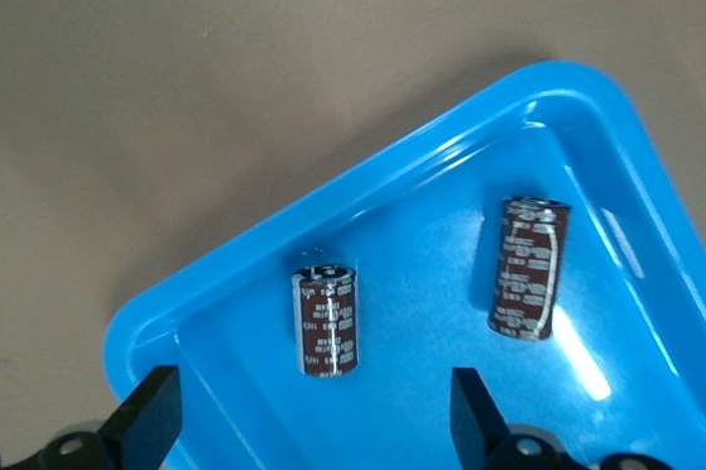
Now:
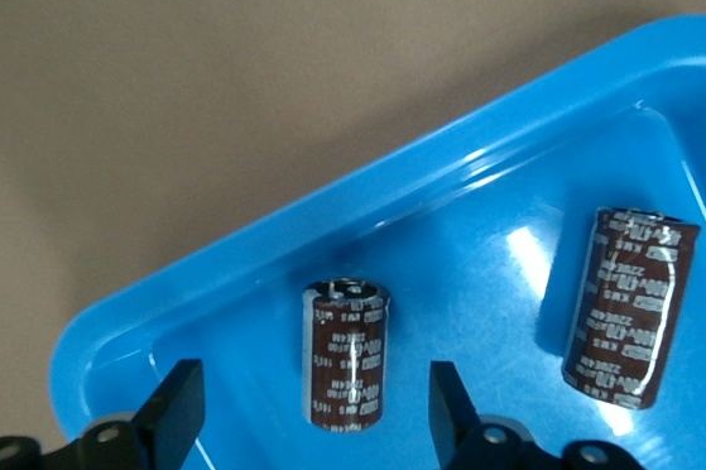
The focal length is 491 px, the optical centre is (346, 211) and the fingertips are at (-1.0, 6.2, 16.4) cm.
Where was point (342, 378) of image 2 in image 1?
[325, 337]
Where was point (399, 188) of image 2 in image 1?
[360, 193]
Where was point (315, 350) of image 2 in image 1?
[303, 318]
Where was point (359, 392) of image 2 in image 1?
[338, 346]
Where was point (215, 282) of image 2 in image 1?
[225, 274]
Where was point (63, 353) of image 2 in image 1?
[112, 338]
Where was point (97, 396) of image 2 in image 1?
[140, 368]
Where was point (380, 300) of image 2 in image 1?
[349, 277]
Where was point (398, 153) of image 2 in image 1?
[355, 169]
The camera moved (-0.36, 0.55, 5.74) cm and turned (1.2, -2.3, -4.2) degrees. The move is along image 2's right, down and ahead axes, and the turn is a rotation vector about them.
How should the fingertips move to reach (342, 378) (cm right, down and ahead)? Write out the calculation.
Same point in image 1: (325, 337)
Lens distortion: small
Without the rotation = (325, 337) rotated by (-1.2, 2.3, 4.2) degrees = (335, 347)
Shift in y = 347 - 378 = -31 px
Pixels from centre = 347 - 211 = 136 px
Depth = (focal length * move down - pixels from centre * move ahead) / shift = (491 * 0.55 - 136 * 5.74) / (-31) = (270.05 - 780.64) / (-31) = -510.59 / (-31) = 16.5 cm
Right of the camera = (x - centre x) * depth / focal length = (342 - 346) * 16.5 / 491 = -0.1 cm
Down from the camera = (y - centre y) * depth / focal length = (378 - 211) * 16.5 / 491 = 5.6 cm
From the fingertips = (right, down, depth) - fingertips = (-0.1, 5.6, 16.5) - (-1.0, 6.2, 16.4) = (0.9, -0.6, 0.1) cm
Between the fingers? yes
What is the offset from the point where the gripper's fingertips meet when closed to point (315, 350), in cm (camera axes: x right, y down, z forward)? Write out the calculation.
Same point in image 1: (303, 318)
Lens distortion: small
Without the rotation = (303, 318) rotated by (-1.2, 2.3, 4.2) degrees = (315, 326)
Shift in y = 326 - 350 = -24 px
Pixels from centre = 326 - 211 = 115 px
Depth = (focal length * move down - pixels from centre * move ahead) / shift = (491 * 0.55 - 115 * 5.74) / (-24) = (270.05 - 660.1) / (-24) = -390.05 / (-24) = 16.3 cm
Right of the camera = (x - centre x) * depth / focal length = (315 - 346) * 16.3 / 491 = -1.0 cm
Down from the camera = (y - centre y) * depth / focal length = (350 - 211) * 16.3 / 491 = 4.6 cm
From the fingertips = (right, down, depth) - fingertips = (-1.0, 4.6, 16.3) - (-1.0, 6.2, 16.4) = (0.0, -1.6, -0.1) cm
Between the fingers? maybe
